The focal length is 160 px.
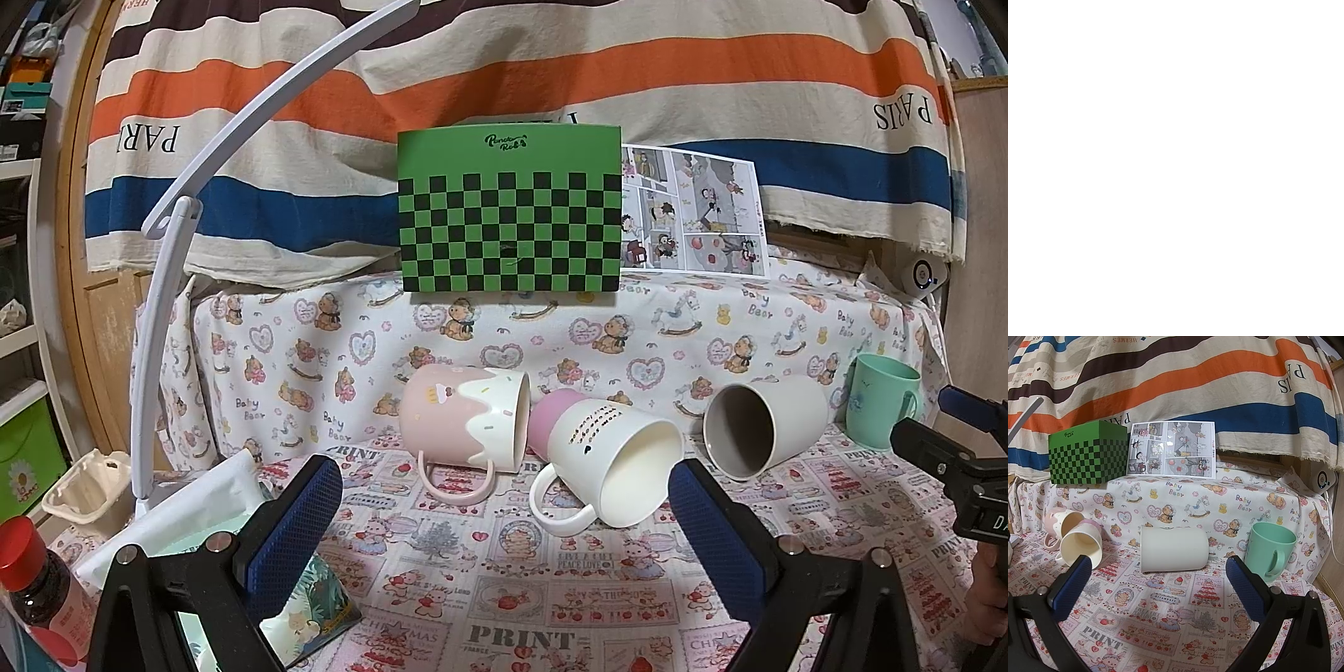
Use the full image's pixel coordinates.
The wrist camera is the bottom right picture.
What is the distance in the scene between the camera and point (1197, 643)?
12.9cm

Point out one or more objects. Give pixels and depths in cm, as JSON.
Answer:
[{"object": "cream mug", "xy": [1082, 548], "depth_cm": 25.1}, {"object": "comic sheet", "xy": [1171, 450], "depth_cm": 38.2}, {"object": "green mug", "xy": [1268, 550], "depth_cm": 20.9}, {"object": "white cup", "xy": [1173, 550], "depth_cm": 23.4}, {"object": "checkered box", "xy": [1088, 457], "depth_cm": 27.7}]

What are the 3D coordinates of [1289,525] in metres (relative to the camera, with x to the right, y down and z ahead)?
(0.243, 0.042, 0.271)

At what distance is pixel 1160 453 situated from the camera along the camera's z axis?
0.383m

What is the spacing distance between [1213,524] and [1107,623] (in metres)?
0.243

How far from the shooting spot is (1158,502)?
11.87 inches

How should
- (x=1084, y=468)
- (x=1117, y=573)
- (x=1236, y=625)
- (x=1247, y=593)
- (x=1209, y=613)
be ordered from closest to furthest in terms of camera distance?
(x=1247, y=593)
(x=1236, y=625)
(x=1209, y=613)
(x=1117, y=573)
(x=1084, y=468)

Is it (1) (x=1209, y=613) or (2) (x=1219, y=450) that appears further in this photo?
(2) (x=1219, y=450)

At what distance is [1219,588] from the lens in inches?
8.82

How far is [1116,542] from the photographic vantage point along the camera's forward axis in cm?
35.0

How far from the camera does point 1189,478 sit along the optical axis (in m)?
0.355

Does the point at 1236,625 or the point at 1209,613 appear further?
the point at 1209,613

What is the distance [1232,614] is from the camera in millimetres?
170

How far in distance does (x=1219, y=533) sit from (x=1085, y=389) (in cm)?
47.8

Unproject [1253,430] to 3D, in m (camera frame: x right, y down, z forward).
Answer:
(0.168, -0.156, 0.282)

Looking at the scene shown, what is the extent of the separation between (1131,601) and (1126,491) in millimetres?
207

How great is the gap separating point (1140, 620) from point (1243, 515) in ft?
0.802

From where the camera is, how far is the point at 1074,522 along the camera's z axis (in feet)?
1.003
